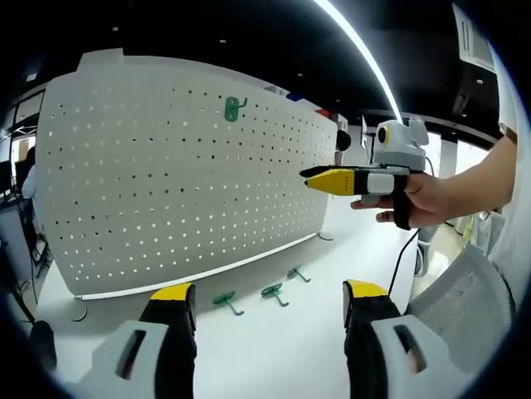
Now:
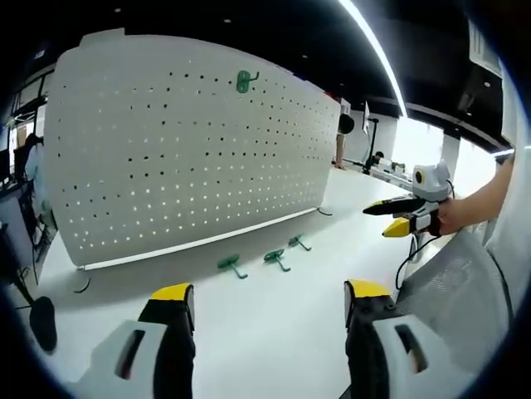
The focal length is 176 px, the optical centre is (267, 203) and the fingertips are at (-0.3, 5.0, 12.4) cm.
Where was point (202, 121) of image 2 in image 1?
[192, 154]
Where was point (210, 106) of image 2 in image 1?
[199, 137]
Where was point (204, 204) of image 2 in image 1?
[199, 239]
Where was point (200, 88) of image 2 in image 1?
[188, 117]
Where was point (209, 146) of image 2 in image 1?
[202, 180]
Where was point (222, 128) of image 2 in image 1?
[214, 160]
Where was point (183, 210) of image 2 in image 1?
[178, 246]
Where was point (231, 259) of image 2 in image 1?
[227, 296]
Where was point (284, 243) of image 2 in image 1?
[283, 276]
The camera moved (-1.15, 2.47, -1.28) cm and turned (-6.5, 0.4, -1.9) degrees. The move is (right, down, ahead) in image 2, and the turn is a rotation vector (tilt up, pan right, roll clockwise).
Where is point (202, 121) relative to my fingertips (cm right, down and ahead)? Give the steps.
In image 1: (192, 154)
Lens distortion: too large to triangulate
Depth ≈ 24.6 cm
Right of the camera ≈ -10.5 cm
Down from the camera ≈ -13.0 cm
Offset = (right, down, depth) − fingertips = (-10.5, -13.0, 24.6) − (-0.3, 5.0, 12.4) = (-10.2, -18.0, 12.2) cm
Between the fingers? no
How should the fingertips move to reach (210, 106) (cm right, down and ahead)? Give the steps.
In image 1: (199, 137)
Lens distortion: too large to triangulate
Depth ≈ 24.3 cm
Right of the camera ≈ -9.3 cm
Down from the camera ≈ -15.6 cm
Offset = (right, down, depth) − fingertips = (-9.3, -15.6, 24.3) − (-0.3, 5.0, 12.4) = (-9.0, -20.6, 11.9) cm
Between the fingers? no
